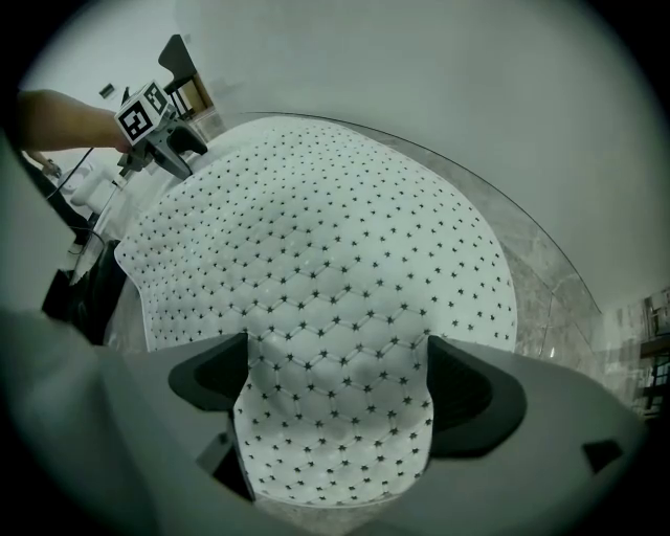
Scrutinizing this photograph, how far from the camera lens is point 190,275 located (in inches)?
4.98

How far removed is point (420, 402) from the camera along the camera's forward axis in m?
0.09

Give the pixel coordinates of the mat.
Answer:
(315,241)

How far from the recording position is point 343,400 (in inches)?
3.15

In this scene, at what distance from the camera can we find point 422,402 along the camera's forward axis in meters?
0.09
